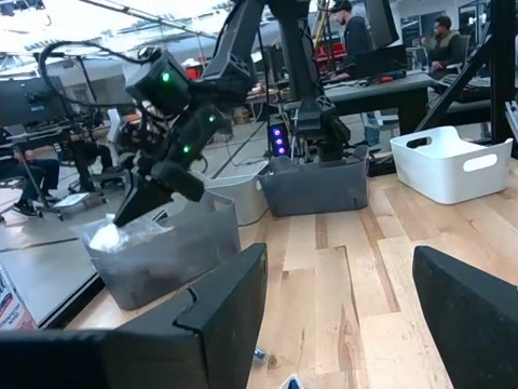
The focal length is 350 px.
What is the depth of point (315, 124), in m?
0.609
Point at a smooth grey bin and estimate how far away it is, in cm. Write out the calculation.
Location: (145, 271)
Edges: (104, 281), (235, 218)
Size in the image = sqrt((235 - 104)^2 + (281 - 218)^2) = 145 px
Actual size ≈ 16.4 cm
Depth = focal length * actual size / size in the image = 350 * 16.4 / 145 = 39.6 cm
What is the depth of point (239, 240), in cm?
44.3
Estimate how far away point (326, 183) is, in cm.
51.9
